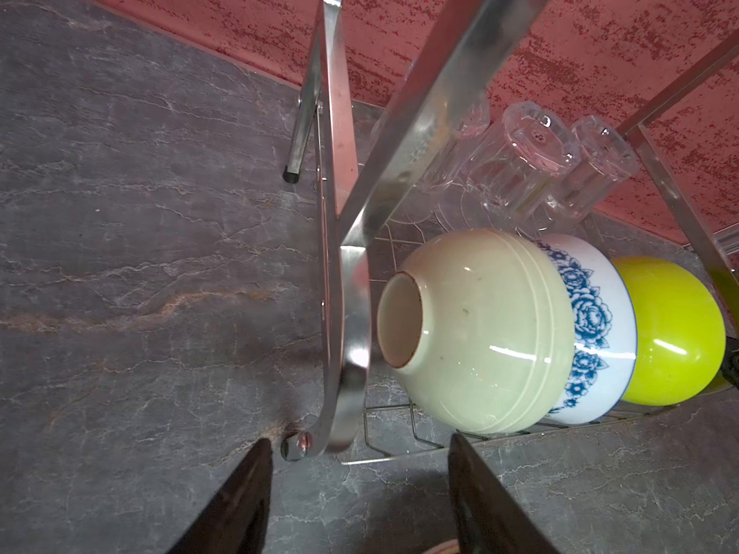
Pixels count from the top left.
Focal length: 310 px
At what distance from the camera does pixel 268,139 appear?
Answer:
Roughly 0.324 m from the viewpoint.
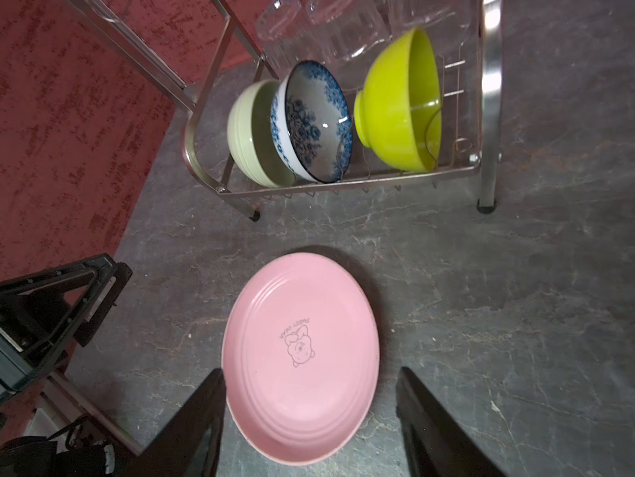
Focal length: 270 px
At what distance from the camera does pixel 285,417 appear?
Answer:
Roughly 0.300 m from the viewpoint.
